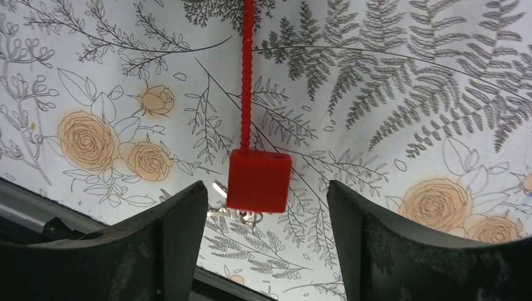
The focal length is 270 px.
the red lock near (x=259, y=168) lateral position vs fingertips - Left 4 mm.
